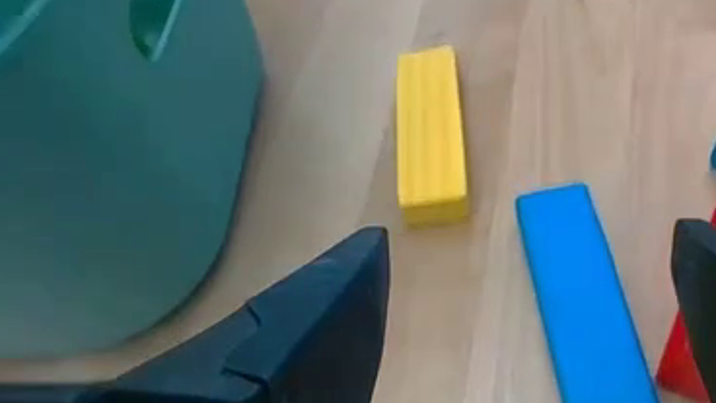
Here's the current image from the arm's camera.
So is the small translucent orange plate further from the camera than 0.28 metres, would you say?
Not visible
What's the distance to the spot at pixel column 475, row 156 from the camera position? Use metres.
0.231
Taking depth into account, what's the distance between the spot at pixel column 222, row 183 and the spot at pixel column 594, row 156? Use metres.
0.133
Where in the image do you see the blue bar, and how far from the camera (in metres)?
column 586, row 308, 0.175 metres
